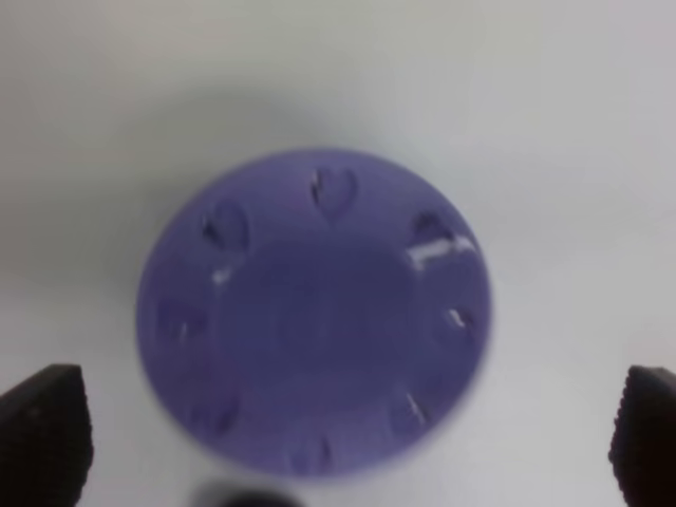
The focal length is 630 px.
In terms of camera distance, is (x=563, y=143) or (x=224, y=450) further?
(x=563, y=143)

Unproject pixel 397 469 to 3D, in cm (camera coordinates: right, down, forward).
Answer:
(1.9, 6.5, 19.7)

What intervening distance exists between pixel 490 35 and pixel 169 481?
159 mm

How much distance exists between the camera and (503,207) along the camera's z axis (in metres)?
0.191

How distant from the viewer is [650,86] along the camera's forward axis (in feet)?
0.629

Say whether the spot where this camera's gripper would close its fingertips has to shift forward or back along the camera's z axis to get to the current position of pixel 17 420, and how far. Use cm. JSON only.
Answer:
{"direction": "back", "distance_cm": 2.4}

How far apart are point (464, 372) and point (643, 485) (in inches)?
1.46

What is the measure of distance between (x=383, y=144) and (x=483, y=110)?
0.101 ft

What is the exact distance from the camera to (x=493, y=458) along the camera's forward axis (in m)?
0.201

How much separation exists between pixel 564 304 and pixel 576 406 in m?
0.033

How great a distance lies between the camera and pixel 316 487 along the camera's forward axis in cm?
19.4

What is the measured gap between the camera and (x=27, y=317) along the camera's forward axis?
0.177 metres

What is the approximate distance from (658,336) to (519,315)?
4.6cm

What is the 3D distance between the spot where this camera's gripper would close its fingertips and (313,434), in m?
0.015

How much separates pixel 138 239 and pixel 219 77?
5.0cm

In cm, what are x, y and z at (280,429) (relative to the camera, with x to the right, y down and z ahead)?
(-1.1, 3.5, 12.9)

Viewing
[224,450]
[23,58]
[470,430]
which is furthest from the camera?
[470,430]

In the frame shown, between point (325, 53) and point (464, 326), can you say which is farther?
point (325, 53)

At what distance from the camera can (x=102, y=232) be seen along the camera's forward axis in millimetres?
177

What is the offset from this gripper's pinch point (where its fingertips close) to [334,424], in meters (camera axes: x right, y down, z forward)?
(-0.005, 0.003, 0.011)

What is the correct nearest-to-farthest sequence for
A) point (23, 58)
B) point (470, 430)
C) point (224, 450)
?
point (224, 450)
point (23, 58)
point (470, 430)

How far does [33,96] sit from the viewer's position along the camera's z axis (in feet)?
0.558

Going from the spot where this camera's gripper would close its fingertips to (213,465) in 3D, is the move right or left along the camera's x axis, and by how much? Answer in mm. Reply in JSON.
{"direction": "left", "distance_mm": 41}

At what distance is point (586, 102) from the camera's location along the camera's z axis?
0.624 feet

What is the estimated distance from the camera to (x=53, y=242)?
0.175 m

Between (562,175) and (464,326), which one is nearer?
(464,326)

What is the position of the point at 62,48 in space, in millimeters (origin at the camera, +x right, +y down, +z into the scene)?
(-72, -55, 170)
